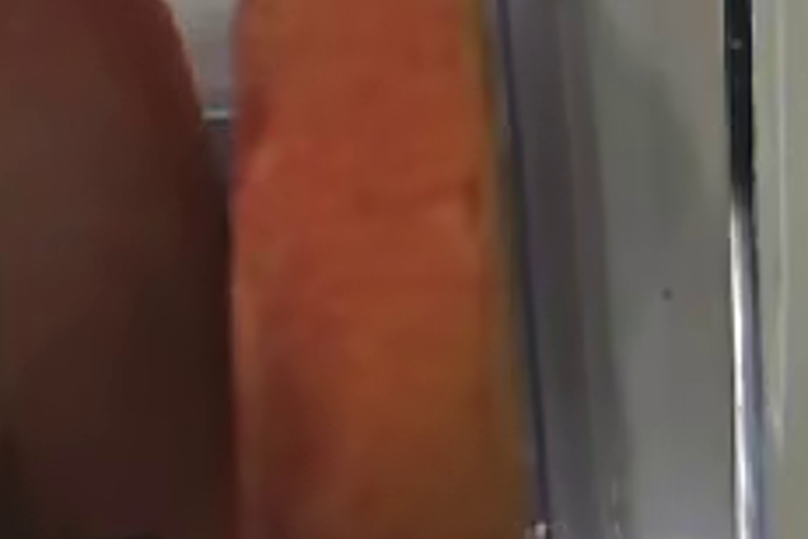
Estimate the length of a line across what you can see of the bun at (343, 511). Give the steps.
Physical size ≈ 1.6 cm
Endpoints: (242, 518), (524, 499)
Size in the image = √((524 - 242)² + (518 - 499)²) = 283 px
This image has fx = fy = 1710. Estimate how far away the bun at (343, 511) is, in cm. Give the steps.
Depth = focal length × physical size / size in the image = 1710 × 1.6 / 283 = 9.7 cm
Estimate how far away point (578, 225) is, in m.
0.187
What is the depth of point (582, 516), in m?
0.198
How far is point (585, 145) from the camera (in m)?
0.184
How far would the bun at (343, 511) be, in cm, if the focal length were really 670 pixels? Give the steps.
Depth = focal length × physical size / size in the image = 670 × 1.6 / 283 = 3.8 cm
